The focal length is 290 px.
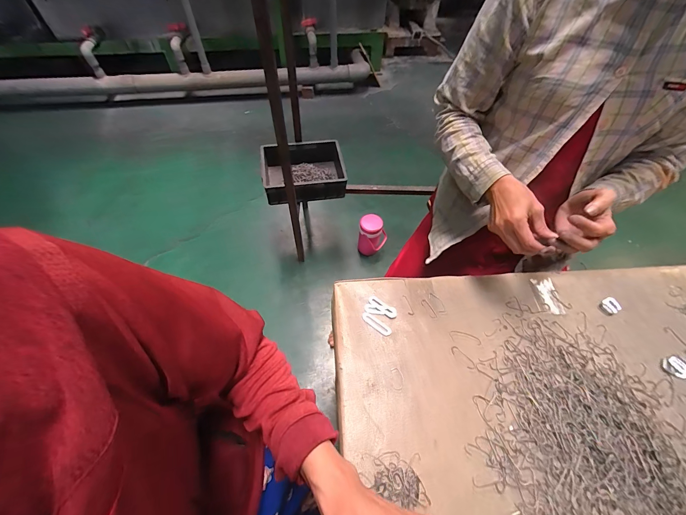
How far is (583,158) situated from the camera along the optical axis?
483 millimetres

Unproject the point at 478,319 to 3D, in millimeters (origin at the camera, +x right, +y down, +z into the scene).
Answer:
(240, 109, 520)

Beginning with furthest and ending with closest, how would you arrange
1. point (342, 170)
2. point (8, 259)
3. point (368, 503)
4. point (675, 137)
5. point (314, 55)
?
point (314, 55)
point (342, 170)
point (675, 137)
point (368, 503)
point (8, 259)

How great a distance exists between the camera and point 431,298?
1.767 ft

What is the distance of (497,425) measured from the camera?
42.9 cm

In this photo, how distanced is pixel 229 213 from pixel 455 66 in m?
1.506

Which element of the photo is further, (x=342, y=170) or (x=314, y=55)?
(x=314, y=55)

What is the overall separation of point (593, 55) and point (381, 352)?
53.3 centimetres

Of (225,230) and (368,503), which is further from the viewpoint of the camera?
(225,230)

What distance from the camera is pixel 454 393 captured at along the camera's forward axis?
454 mm

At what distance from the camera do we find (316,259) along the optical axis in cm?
158.5

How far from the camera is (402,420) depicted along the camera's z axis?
42.9 centimetres

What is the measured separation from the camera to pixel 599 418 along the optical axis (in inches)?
17.07

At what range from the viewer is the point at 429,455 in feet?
1.342

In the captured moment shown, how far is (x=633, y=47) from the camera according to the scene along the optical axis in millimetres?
397

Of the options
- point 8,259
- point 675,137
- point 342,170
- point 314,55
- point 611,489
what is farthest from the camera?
point 314,55

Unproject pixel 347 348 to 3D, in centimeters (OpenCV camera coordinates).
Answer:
(0.7, 14.9, 48.2)

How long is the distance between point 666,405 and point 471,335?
298 millimetres

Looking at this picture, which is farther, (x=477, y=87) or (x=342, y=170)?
(x=342, y=170)

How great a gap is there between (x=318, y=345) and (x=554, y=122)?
1.117 metres

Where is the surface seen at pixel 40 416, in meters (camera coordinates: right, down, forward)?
(-0.133, 0.070, 0.129)

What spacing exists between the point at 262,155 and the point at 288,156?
4.51 inches

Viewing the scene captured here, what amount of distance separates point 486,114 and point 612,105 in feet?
0.637
